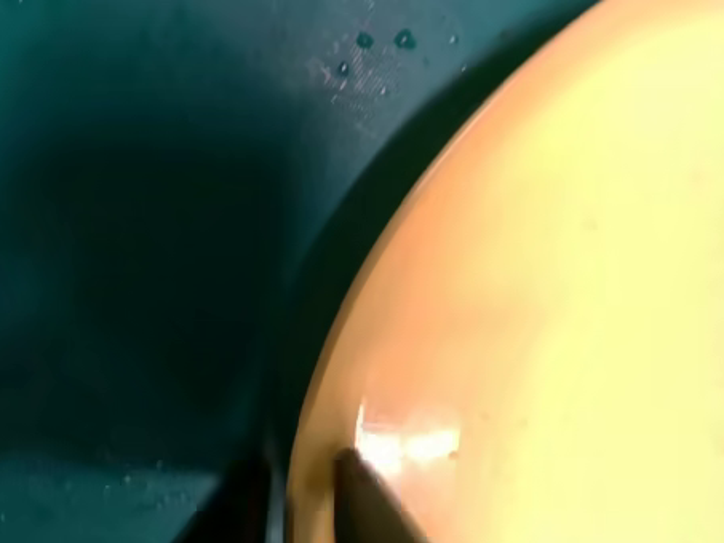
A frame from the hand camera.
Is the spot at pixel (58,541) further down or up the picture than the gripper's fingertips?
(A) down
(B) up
A
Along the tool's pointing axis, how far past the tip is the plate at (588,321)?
1.7 cm
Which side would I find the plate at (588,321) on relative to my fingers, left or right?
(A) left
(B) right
B
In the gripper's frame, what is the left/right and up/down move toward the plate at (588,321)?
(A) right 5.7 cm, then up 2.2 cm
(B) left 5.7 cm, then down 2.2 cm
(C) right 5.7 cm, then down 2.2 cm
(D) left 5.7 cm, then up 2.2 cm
A
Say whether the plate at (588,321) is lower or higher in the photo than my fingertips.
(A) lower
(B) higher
B
